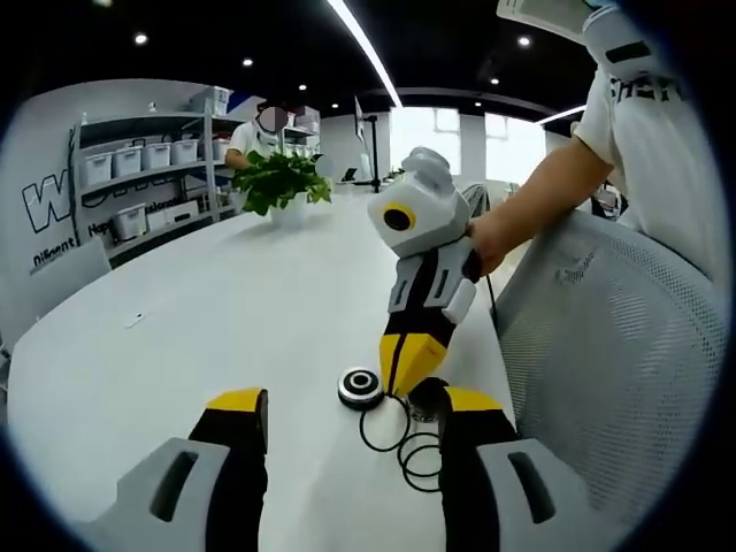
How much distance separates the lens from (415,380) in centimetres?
16.0

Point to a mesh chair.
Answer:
[598, 346]

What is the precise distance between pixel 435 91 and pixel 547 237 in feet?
17.041

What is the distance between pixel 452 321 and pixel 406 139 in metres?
5.570

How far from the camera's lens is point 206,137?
1.762m

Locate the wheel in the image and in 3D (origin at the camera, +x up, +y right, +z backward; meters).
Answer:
[359,388], at (-0.095, -0.005, -0.200)

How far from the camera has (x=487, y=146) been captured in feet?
13.800

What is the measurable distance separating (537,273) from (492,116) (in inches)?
223.45

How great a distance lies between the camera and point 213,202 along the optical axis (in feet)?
6.946

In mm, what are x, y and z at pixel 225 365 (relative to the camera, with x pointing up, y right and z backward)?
(-101, -165, -244)

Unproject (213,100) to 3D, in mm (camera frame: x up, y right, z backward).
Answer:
(1955, -1645, -1713)

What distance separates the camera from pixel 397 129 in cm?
466.3

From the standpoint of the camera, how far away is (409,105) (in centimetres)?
432.8

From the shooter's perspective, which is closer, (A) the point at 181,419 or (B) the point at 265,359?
(A) the point at 181,419

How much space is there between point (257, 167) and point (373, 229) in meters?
0.476

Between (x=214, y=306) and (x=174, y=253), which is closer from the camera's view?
(x=214, y=306)

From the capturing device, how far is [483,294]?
1.239ft

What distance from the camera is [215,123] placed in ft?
6.392

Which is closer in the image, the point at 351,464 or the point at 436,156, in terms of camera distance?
the point at 351,464
